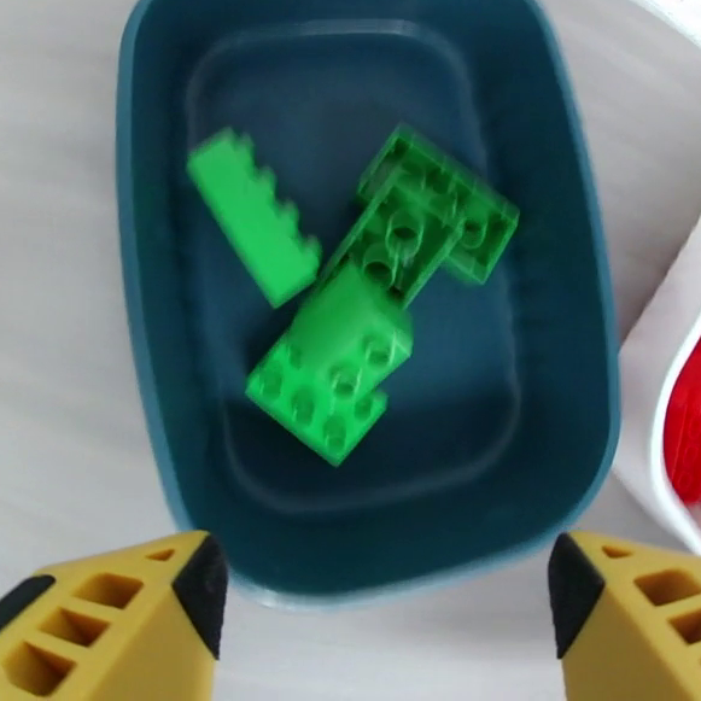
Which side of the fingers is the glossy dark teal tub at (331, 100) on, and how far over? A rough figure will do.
Left by 2 centimeters
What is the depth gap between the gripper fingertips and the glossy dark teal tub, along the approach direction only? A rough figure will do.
17 centimeters
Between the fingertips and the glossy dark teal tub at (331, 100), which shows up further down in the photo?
The fingertips
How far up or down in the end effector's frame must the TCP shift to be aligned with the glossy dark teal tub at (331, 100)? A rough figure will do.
Up by 7 centimeters
